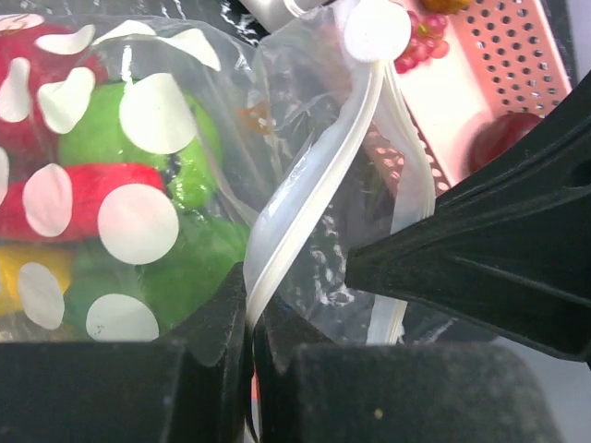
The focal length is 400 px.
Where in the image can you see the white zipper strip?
(306,212)

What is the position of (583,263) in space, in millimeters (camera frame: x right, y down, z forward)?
(89, 13, 132)

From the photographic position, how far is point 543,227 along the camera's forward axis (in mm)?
128

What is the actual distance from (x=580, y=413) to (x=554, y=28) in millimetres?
579

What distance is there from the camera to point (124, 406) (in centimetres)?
2.9

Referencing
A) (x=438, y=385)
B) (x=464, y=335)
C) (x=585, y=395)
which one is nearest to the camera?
(x=438, y=385)

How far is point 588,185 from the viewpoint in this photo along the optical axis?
0.370 feet

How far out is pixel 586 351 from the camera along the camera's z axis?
0.135 metres

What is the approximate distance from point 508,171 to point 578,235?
2.7cm

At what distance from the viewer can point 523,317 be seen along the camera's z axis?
0.147 metres

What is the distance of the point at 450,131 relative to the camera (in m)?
0.464

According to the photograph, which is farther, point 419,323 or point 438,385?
point 419,323

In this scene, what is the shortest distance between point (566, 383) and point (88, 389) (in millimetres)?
774

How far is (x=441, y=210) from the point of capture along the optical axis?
13.9 cm

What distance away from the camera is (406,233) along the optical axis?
0.464 feet

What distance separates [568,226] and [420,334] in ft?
1.172

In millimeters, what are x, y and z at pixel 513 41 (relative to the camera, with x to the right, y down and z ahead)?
(224, -186, 433)

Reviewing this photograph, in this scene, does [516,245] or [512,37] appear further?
[512,37]
